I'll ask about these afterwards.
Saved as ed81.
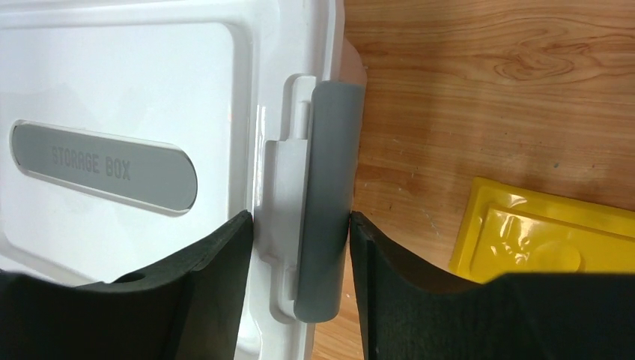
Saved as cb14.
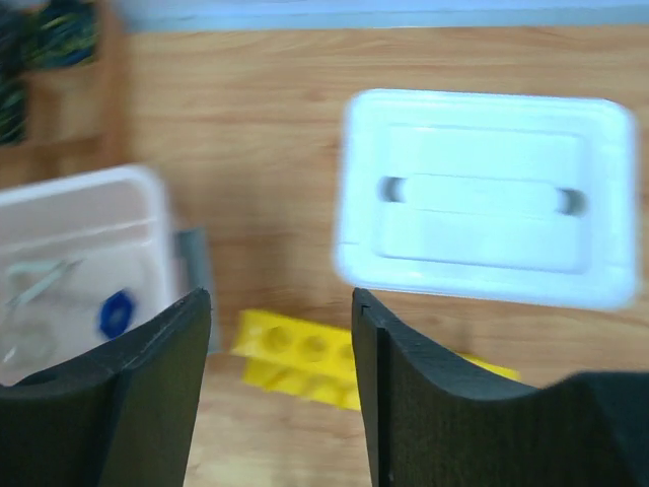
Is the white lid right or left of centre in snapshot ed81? left
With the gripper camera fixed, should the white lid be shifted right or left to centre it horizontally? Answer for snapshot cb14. left
